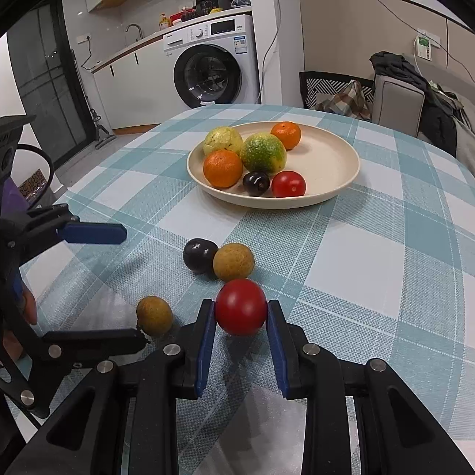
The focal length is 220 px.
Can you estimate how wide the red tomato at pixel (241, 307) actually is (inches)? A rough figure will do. 1 inch
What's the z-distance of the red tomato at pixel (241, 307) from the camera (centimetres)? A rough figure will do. 11 centimetres
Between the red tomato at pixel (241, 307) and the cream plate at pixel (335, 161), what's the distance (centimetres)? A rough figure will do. 22 centimetres
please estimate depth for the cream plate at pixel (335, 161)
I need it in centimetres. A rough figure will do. 24 centimetres
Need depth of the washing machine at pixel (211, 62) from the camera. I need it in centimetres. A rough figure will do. 106 centimetres
